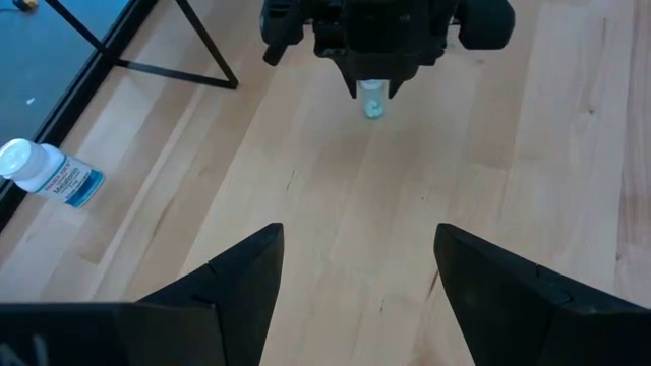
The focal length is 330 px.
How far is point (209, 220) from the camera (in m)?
0.351
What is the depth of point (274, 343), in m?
0.295
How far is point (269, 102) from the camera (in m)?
0.396
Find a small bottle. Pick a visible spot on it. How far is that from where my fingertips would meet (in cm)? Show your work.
Where the fingertips would meet: pixel (358, 243), depth ≈ 11.0 cm
Small bottle: pixel (46, 172), depth ≈ 33.1 cm
Forward = object depth - fingertip depth = 33.1 - 11.0 = 22.1 cm
Right of the fingertips ≈ -29.7 cm
Down from the fingertips ≈ -3.3 cm
Distance = √(forward² + right² + down²) = √(22.1² + (-29.7)² + (-3.3)²) = 37.2 cm
